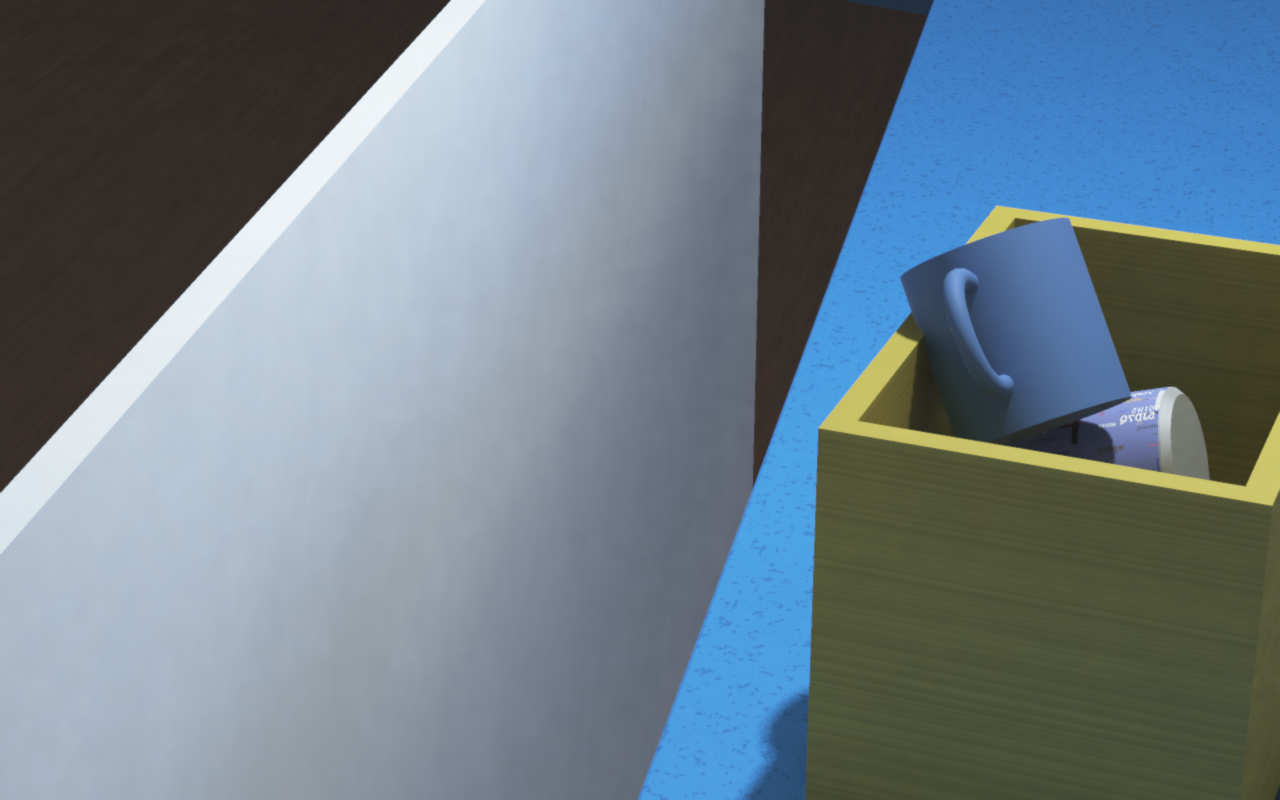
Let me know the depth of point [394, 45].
5.29 m
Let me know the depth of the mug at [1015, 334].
1.30 m
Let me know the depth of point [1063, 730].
1.25 m
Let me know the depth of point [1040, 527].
1.22 m
